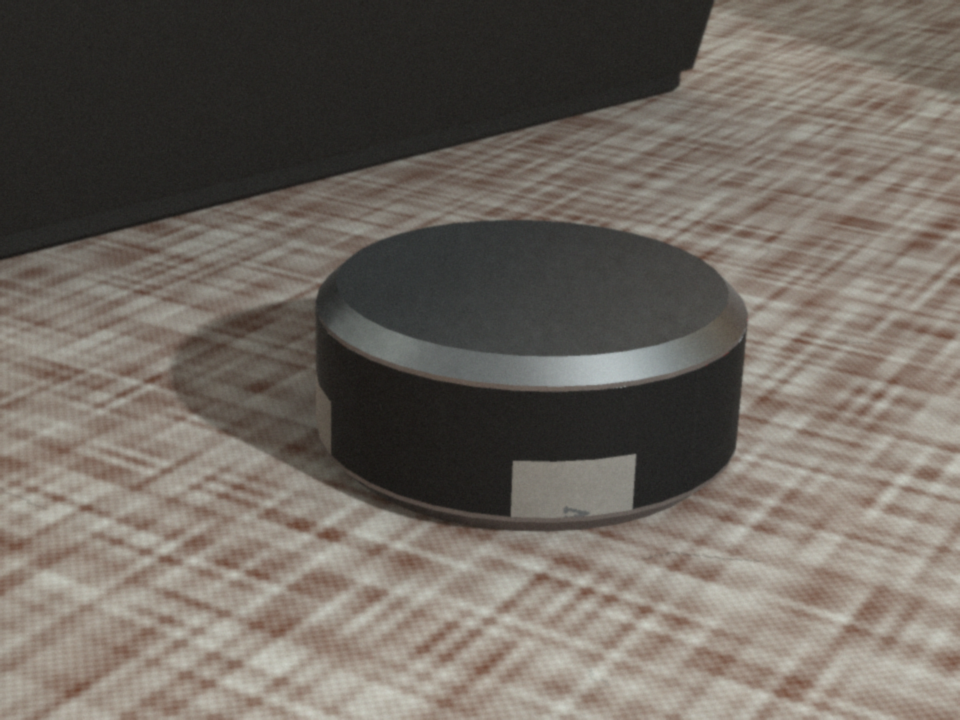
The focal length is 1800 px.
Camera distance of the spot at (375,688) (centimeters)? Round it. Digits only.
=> 28
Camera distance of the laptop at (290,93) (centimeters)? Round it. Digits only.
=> 50
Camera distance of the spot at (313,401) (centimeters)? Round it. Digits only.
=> 38
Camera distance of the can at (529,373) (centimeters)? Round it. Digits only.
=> 32
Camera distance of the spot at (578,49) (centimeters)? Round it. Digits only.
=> 58
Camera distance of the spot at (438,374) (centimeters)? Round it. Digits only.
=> 32
